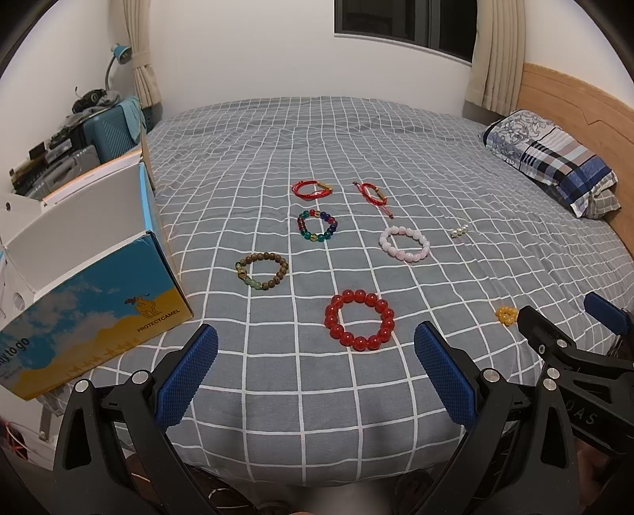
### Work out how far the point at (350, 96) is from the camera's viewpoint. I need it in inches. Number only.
40.8

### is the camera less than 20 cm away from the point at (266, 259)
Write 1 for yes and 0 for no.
0

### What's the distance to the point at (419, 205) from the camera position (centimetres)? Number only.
40.9

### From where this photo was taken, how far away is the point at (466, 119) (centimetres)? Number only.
100.2

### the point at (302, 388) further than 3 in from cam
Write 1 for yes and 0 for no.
1

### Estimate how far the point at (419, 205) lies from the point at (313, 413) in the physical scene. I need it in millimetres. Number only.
380

